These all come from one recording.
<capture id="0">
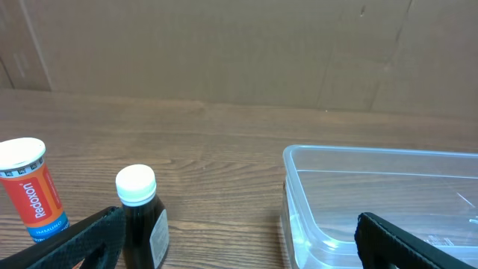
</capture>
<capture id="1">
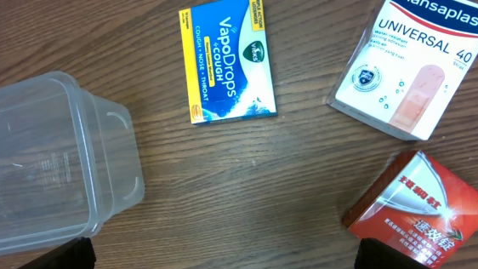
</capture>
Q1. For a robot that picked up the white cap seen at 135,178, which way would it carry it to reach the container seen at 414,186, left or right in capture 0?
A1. right

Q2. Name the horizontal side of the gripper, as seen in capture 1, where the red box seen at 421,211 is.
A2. right

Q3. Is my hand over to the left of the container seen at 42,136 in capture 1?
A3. no

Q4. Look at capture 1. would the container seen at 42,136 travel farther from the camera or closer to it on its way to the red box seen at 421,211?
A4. closer

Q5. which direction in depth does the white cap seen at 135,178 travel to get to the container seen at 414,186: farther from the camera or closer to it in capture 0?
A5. farther

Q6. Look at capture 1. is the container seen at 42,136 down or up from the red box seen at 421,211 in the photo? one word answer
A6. up

